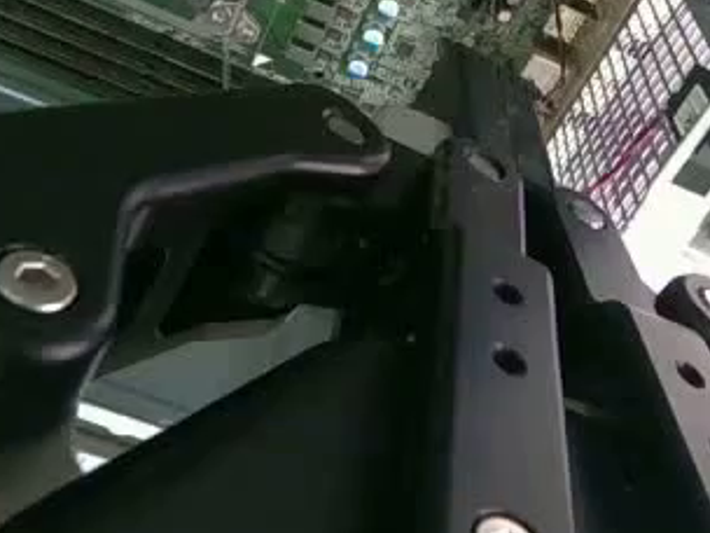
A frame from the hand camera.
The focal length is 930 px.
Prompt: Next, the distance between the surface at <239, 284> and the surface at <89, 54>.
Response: 29.0 centimetres

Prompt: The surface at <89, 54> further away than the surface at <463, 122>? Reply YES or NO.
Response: YES

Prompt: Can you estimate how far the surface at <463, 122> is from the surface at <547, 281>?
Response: 4.6 centimetres

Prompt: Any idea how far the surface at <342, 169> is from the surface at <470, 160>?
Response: 2.0 centimetres

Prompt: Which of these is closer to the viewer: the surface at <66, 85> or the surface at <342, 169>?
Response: the surface at <342, 169>

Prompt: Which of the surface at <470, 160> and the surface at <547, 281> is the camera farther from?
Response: the surface at <470, 160>

